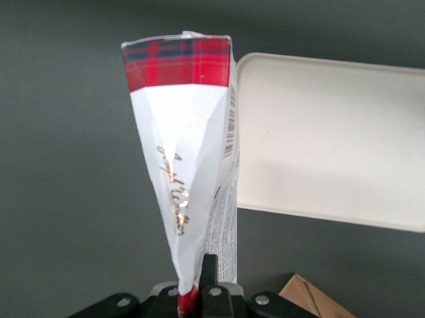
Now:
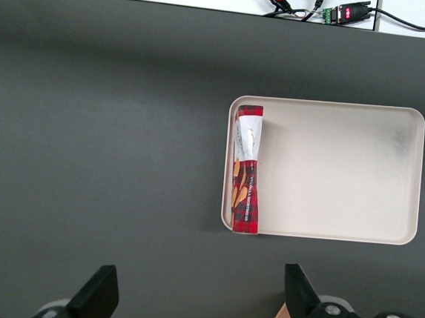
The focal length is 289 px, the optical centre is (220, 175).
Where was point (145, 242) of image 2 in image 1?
[137, 215]
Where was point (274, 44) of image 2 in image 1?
out of view
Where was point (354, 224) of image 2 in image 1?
[369, 206]
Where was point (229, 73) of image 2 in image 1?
[236, 25]
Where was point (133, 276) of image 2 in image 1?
[125, 250]
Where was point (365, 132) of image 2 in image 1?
[392, 101]
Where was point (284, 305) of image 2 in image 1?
[285, 288]
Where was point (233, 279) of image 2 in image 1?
hidden
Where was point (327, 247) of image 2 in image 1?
[337, 230]
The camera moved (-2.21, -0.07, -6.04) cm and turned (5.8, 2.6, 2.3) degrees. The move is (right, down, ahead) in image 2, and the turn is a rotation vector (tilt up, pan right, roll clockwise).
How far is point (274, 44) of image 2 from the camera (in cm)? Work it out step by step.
Same point in image 1: out of view, so can't triangulate
Depth ≈ 56.6 cm
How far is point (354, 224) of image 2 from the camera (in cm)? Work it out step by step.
Same point in image 1: (369, 206)
Lens distortion: small
Without the rotation = (369, 206) rotated by (-5.8, -2.6, -2.3) degrees = (357, 229)
Shift in y = 229 − 224 = 5 px, too small to triangulate
Depth ≈ 56.0 cm
